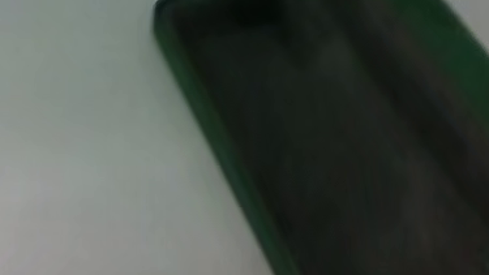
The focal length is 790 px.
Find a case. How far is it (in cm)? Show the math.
Location: (374, 179)
Edge pixels: (243, 210), (469, 31)
Apparent size = sqrt((469 - 243)^2 + (210 - 31)^2) = 288 px
Real size ≈ 10.0 cm
Distance from the camera = focal length * real size / apparent size = 790 * 10.0 / 288 = 27.4 cm
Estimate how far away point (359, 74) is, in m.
0.308
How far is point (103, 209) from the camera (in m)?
0.284
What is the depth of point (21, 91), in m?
0.309
